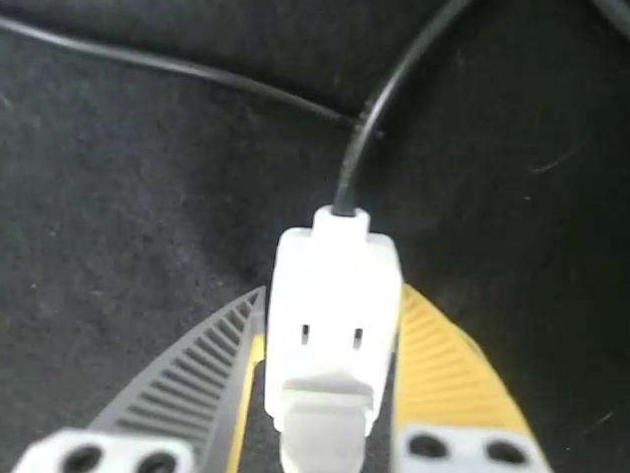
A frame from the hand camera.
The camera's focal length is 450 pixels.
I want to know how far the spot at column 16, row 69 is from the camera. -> roughly 0.098 metres
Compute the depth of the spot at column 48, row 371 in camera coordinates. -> roughly 0.134 metres
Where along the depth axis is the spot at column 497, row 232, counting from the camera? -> roughly 0.118 metres
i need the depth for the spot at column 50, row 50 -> roughly 0.096 metres
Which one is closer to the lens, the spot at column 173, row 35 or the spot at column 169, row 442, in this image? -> the spot at column 169, row 442
